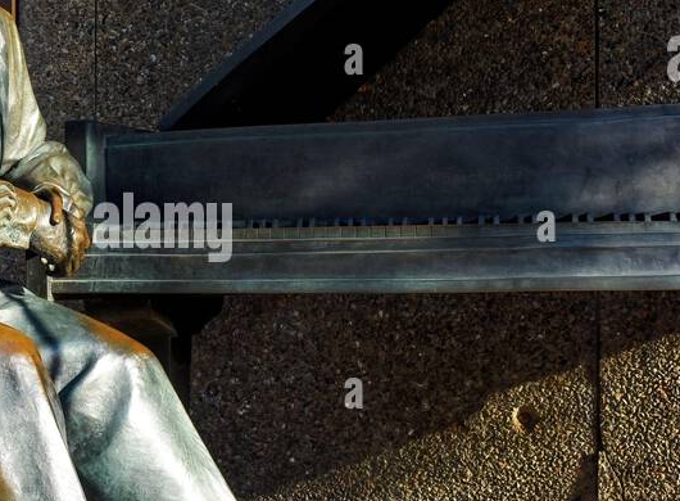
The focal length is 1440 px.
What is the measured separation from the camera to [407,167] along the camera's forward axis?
362 cm

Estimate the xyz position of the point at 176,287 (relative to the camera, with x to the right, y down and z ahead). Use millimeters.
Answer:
(-408, 91, 3577)

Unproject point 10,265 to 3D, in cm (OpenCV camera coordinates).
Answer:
(-136, 6, 588)

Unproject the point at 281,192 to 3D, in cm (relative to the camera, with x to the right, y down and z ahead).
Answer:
(-15, -15, 370)

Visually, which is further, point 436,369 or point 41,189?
point 436,369

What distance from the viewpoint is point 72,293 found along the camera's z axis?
3.69 m

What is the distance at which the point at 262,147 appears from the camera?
3.72m

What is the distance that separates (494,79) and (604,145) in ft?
5.15

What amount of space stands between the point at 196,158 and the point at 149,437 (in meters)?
1.08

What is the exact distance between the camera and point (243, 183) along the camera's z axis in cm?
373

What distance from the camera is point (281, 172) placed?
145 inches

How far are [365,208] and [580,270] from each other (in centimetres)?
56

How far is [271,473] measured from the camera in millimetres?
5377

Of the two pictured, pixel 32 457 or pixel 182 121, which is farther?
pixel 182 121

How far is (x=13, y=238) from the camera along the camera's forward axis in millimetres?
2906

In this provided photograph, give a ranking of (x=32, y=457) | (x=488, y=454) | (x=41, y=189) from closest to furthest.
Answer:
(x=32, y=457)
(x=41, y=189)
(x=488, y=454)

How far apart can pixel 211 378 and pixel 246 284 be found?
201cm

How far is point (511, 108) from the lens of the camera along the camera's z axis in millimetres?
5004

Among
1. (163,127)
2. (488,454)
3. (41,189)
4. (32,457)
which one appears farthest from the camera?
(488,454)

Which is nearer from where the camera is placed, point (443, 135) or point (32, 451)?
point (32, 451)

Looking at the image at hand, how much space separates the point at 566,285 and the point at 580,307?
60.4 inches

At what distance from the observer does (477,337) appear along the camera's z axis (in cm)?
506

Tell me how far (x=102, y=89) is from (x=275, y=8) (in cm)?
80
